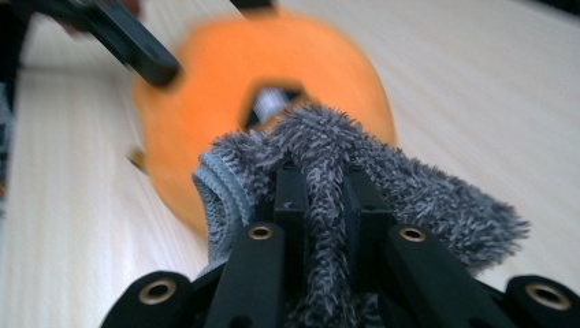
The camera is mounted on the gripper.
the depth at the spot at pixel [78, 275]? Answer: About 157mm
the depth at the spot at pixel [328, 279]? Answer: About 73mm
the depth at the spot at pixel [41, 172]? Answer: About 202mm
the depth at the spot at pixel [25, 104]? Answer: About 248mm
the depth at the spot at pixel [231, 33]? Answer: About 144mm
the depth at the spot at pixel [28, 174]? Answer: About 201mm
